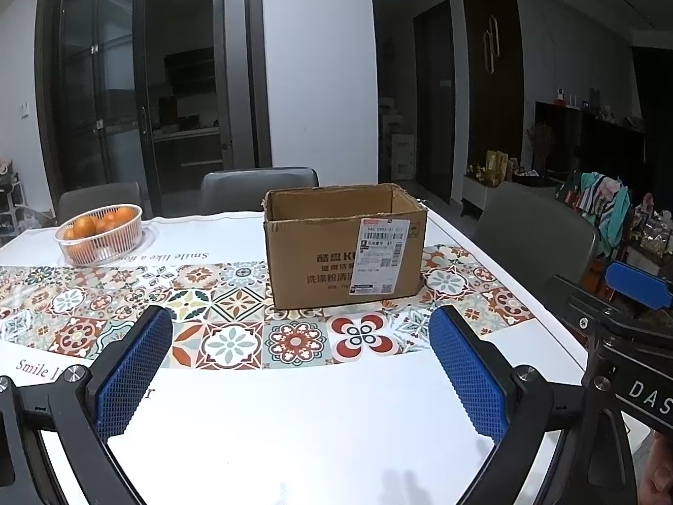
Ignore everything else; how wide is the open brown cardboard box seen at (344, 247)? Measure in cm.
23.3 centimeters
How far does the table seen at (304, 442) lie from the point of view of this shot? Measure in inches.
10.2 inches
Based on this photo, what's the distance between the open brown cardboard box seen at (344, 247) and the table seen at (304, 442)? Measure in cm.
26.3 centimeters
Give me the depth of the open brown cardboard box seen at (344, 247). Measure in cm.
43.4 centimeters
